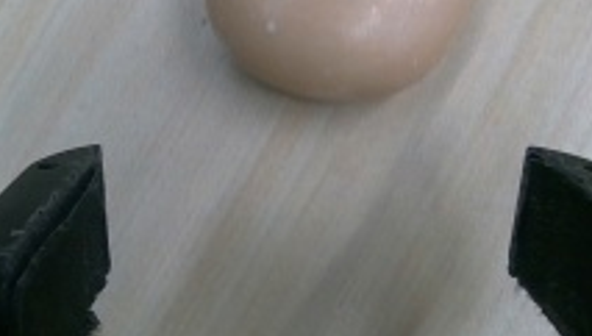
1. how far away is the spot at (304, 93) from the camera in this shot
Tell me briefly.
Somewhere near 12.3 cm.
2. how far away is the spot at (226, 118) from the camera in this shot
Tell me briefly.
Somewhere near 13.7 cm.
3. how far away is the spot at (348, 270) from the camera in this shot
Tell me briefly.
Somewhere near 13.3 cm.
